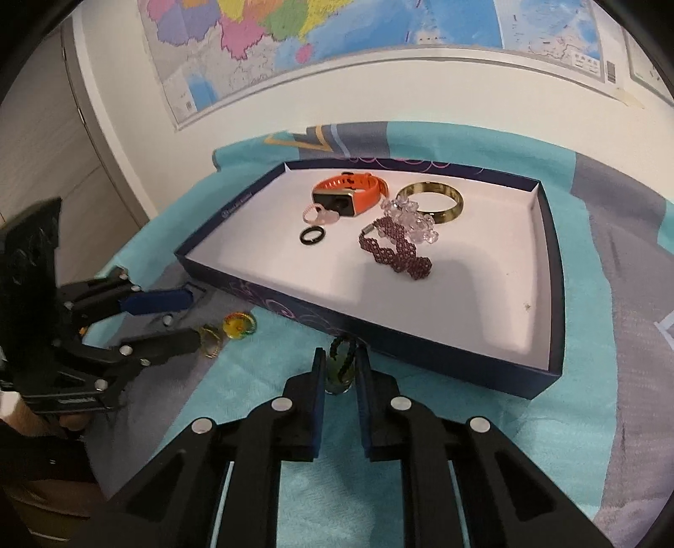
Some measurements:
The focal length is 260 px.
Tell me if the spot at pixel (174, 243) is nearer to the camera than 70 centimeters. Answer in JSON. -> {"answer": true}
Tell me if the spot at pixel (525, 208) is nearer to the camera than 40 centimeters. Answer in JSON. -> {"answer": true}
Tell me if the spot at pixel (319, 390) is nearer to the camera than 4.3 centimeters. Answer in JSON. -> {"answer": false}
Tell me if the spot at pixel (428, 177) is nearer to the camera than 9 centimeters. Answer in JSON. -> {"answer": false}
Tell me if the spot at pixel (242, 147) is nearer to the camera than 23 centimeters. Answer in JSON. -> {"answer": false}
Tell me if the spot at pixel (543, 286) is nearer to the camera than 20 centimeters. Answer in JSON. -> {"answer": true}
